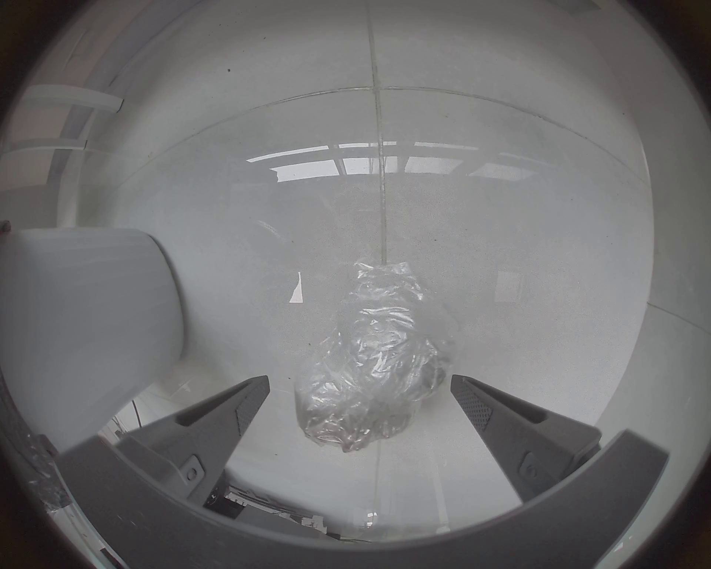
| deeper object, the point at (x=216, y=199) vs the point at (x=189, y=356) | point at (x=189, y=356) |
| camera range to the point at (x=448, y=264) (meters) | 0.13 |
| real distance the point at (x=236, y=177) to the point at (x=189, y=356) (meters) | 0.21 |
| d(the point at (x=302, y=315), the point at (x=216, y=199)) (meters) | 0.13 |
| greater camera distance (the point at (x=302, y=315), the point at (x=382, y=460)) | point at (x=382, y=460) |
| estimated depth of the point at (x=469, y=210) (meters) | 0.12 |
